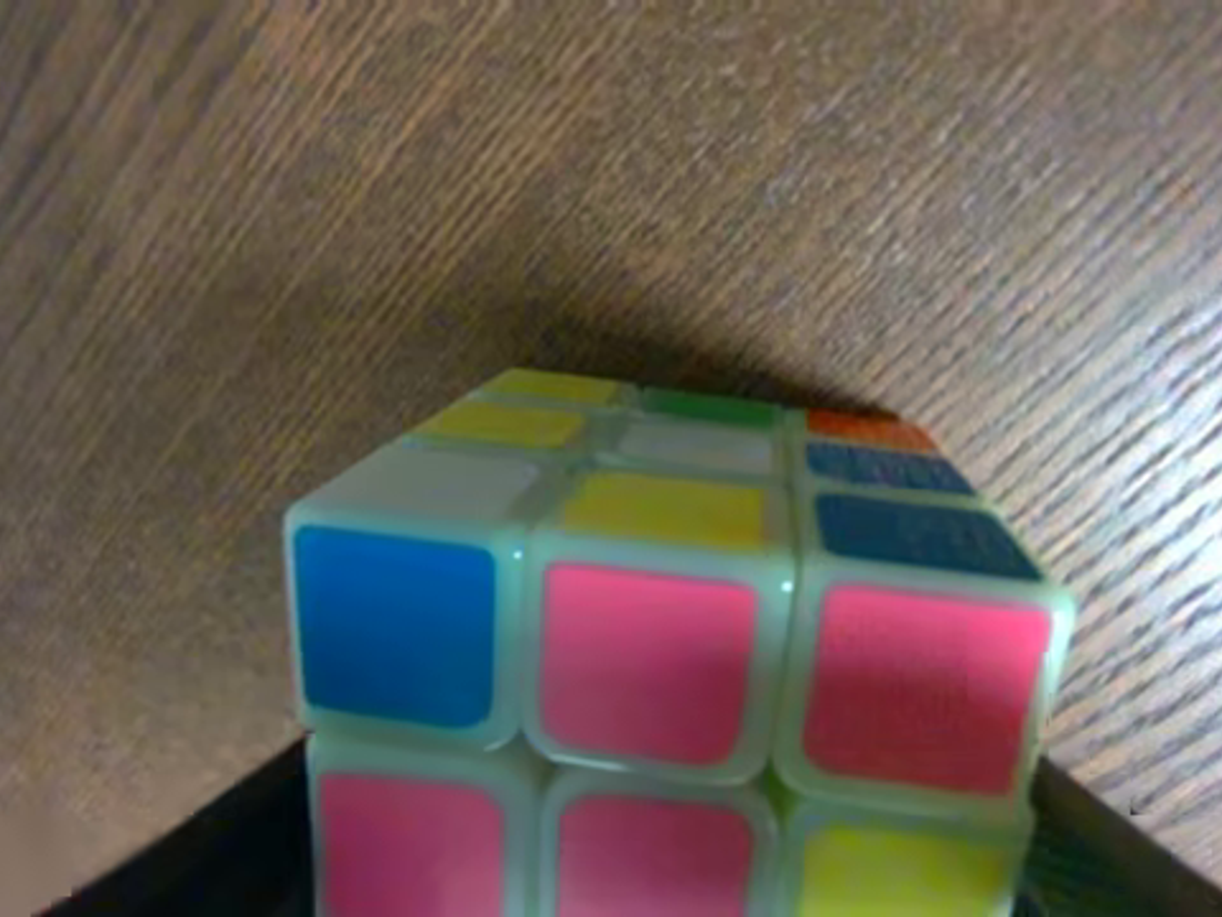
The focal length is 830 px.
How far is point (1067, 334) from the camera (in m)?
0.106
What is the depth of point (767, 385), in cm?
11.1
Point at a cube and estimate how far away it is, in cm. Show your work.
Location: (655, 849)
Edge pixels: (540, 843), (777, 843)
Size in pixels = 777 - 540 = 237 px
Actual size ≈ 1.9 cm
Depth = focal length × actual size / size in pixels = 830 × 1.9 / 237 = 6.7 cm
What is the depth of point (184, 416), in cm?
12.1
